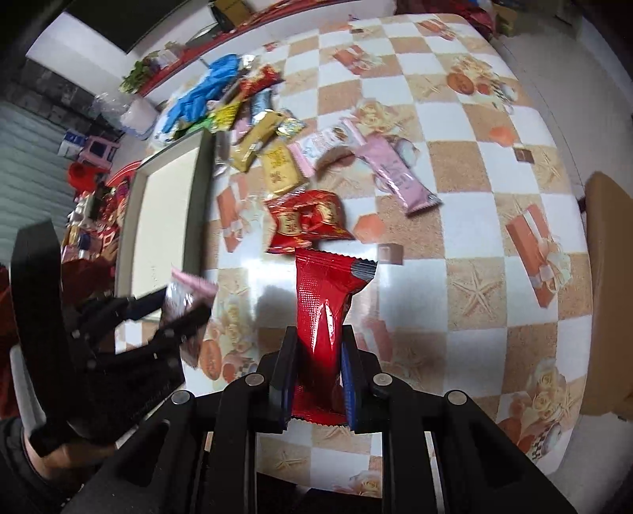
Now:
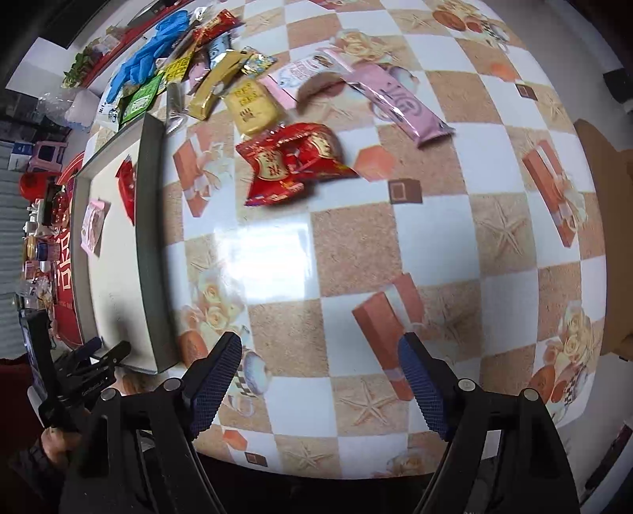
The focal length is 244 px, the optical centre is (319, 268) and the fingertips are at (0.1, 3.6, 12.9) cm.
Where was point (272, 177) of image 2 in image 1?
[289, 233]
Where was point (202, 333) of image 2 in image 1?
[220, 344]
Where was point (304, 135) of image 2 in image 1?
[314, 203]
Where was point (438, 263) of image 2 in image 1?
[409, 315]
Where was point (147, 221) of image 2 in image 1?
[191, 248]
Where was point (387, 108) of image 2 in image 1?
[385, 181]
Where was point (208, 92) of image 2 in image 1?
[249, 148]
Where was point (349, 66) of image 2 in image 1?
[361, 138]
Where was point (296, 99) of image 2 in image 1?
[315, 168]
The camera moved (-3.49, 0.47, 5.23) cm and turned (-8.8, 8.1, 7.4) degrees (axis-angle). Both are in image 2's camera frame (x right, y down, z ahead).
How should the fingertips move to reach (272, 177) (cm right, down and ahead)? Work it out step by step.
Same point in image 1: (289, 233)
Lens distortion: too large to triangulate
Depth ≈ 17.3 cm
Right of the camera ≈ -3.5 cm
Down from the camera ≈ -6.9 cm
Offset = (right, down, depth) - fingertips = (-3.5, -6.9, 17.3) - (0.1, 3.6, 12.9) = (-3.6, -10.5, 4.4) cm
Between the fingers? no
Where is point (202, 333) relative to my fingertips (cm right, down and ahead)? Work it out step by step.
Same point in image 1: (220, 344)
Lens distortion: too large to triangulate
Depth ≈ 21.5 cm
Right of the camera ≈ -11.5 cm
Down from the camera ≈ 6.5 cm
Offset = (right, down, depth) - fingertips = (-11.5, 6.5, 21.5) - (0.1, 3.6, 12.9) = (-11.6, 2.9, 8.6) cm
Between the fingers? no
